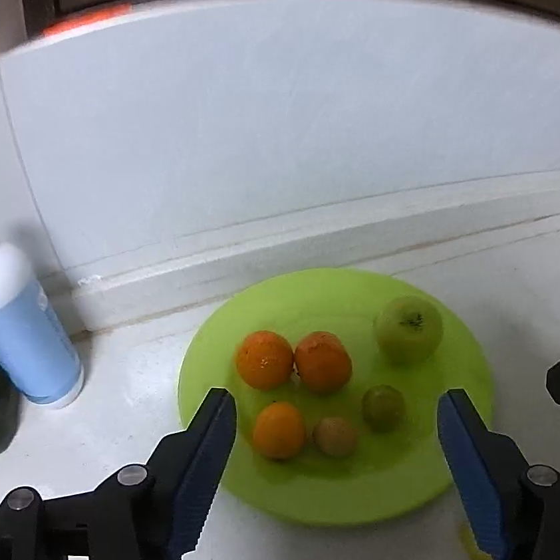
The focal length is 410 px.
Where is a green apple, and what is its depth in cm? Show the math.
Location: (408, 329)
Opposite edges: (375, 338), (442, 321)
Size in the image = sqrt((442 - 375)^2 + (338 - 321)^2) = 69 px
Physical size: about 4.9 cm
Depth = focal length * physical size / size in the image = 410 * 4.9 / 69 = 29.1 cm
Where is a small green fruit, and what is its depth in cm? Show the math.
Location: (382, 406)
Opposite edges: (362, 409), (406, 409)
Size in the image = 406 - 362 = 44 px
Physical size: about 2.9 cm
Depth = focal length * physical size / size in the image = 410 * 2.9 / 44 = 27.0 cm
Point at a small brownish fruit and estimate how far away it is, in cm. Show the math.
Location: (335, 437)
Opposite edges: (313, 430), (357, 445)
Size in the image = sqrt((357 - 313)^2 + (445 - 430)^2) = 46 px
Physical size: about 2.8 cm
Depth = focal length * physical size / size in the image = 410 * 2.8 / 46 = 25.0 cm
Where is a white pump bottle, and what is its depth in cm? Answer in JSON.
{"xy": [8, 306], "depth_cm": 19.3}
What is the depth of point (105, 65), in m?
0.212
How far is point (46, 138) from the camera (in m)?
0.222
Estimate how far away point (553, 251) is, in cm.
43.3
